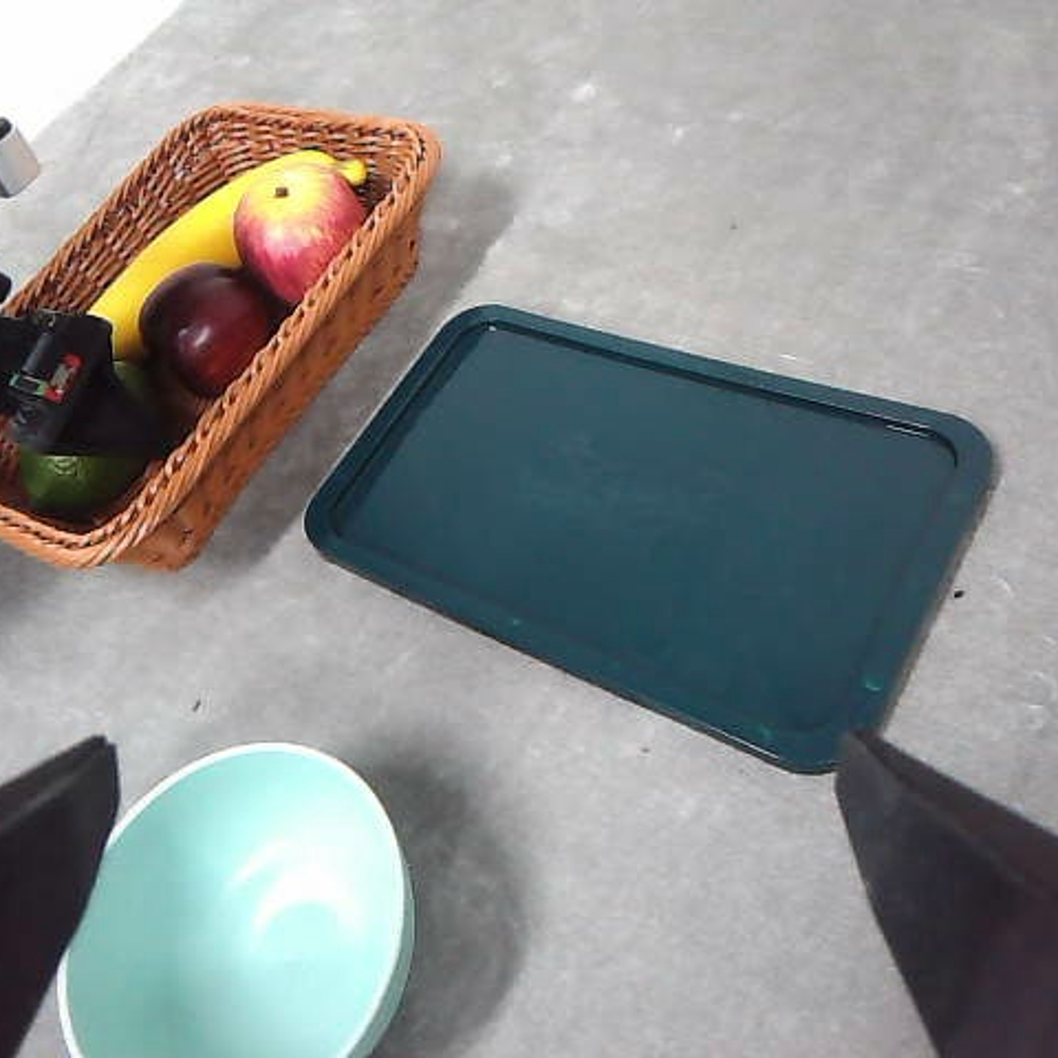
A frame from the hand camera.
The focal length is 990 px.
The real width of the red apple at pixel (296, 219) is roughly 0.066 metres.
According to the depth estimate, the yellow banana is 0.556 metres from the camera.
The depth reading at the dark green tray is 0.406 metres.
